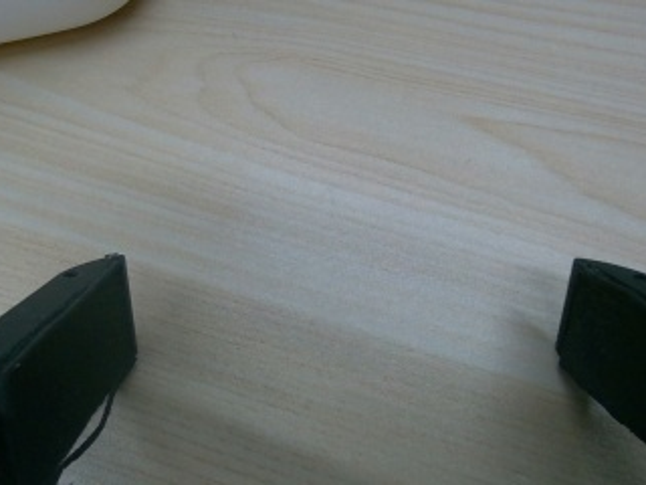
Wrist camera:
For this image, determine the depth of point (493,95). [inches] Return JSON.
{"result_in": 5.3}
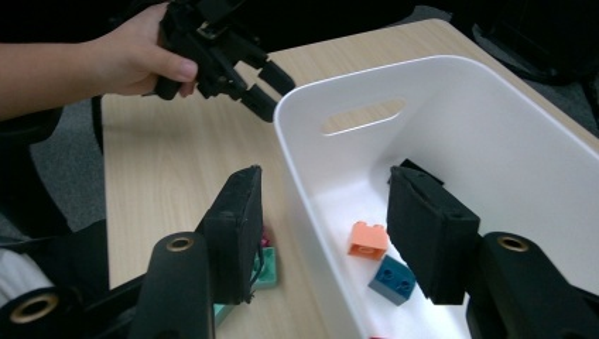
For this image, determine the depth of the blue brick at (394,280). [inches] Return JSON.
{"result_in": 10.1}
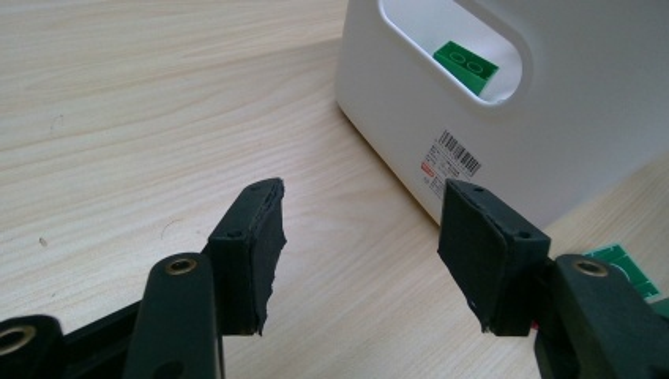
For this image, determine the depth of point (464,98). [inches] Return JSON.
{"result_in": 5.7}
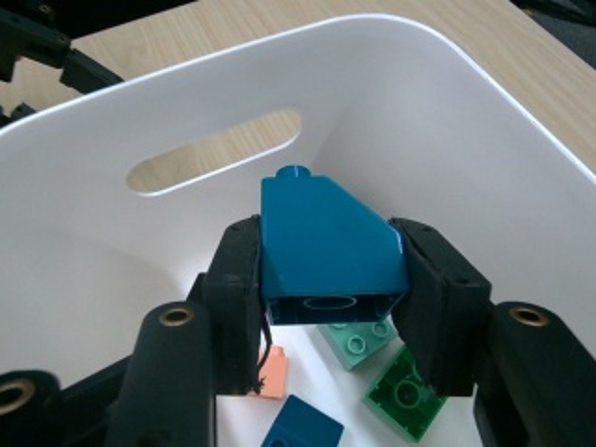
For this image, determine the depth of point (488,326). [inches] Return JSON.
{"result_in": 2.9}
